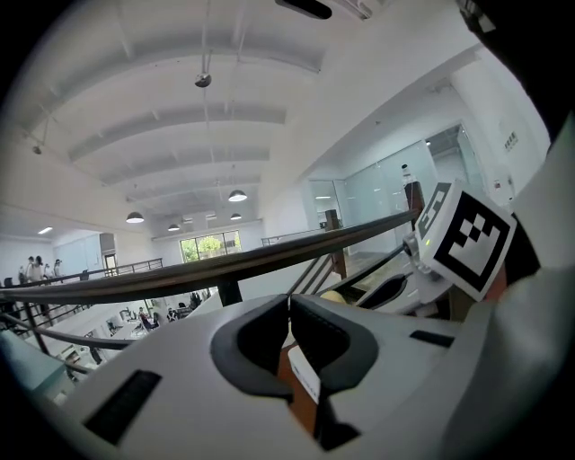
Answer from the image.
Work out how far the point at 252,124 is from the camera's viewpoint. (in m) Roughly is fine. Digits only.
2.7

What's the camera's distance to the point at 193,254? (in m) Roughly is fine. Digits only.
5.5

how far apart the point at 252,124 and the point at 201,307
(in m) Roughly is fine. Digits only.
3.8

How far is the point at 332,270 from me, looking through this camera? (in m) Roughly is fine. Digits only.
2.3

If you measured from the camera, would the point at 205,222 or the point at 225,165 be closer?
point at 225,165

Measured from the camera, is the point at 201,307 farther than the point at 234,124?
no

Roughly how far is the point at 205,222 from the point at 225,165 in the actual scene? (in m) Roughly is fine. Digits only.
2.8

